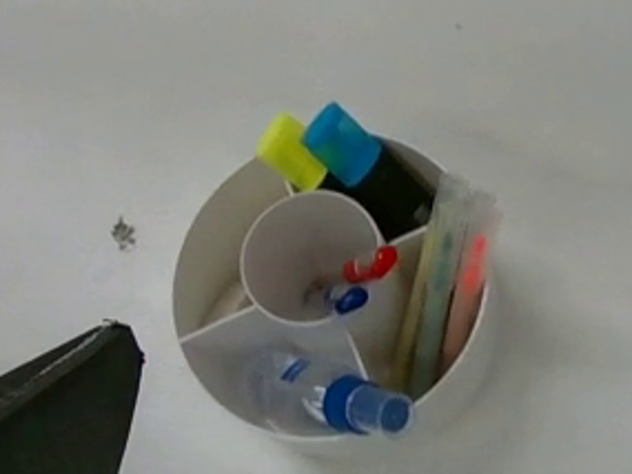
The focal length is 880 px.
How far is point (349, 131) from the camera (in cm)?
40.6
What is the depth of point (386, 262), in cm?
32.4
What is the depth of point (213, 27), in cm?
58.3
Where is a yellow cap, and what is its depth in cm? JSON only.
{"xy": [287, 156], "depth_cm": 40.8}
